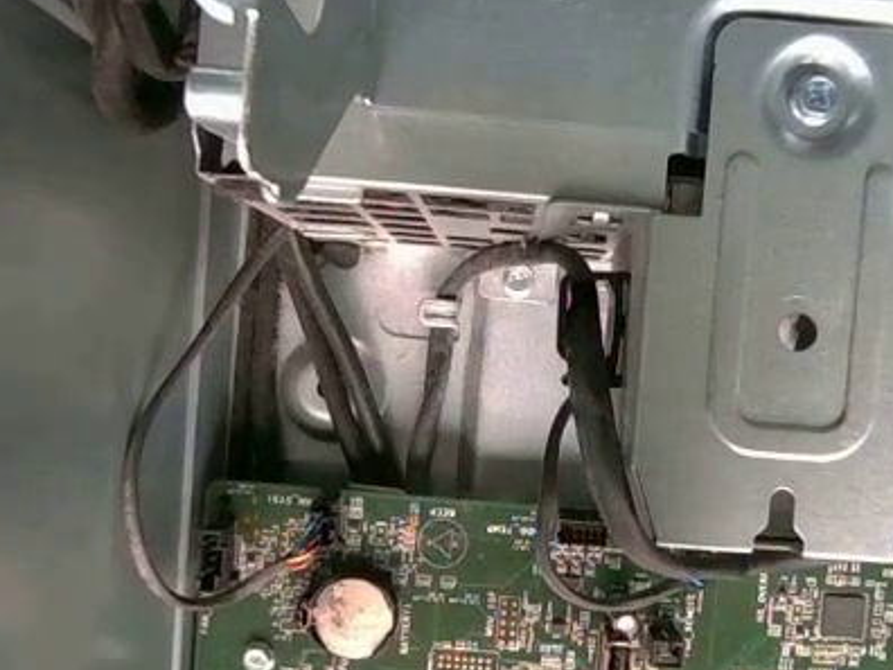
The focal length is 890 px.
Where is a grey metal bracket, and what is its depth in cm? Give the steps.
Location: (785, 368)
Endpoints: (772, 543), (811, 25)
Apparent size = √((811 − 772)² + (543 − 25)²) = 519 px
True size ≈ 8.1 cm
Distance = focal length × true size ÷ apparent size = 890 × 8.1 ÷ 519 = 13.9 cm
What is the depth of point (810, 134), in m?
0.139
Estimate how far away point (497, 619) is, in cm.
22.5
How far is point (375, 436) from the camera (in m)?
0.233
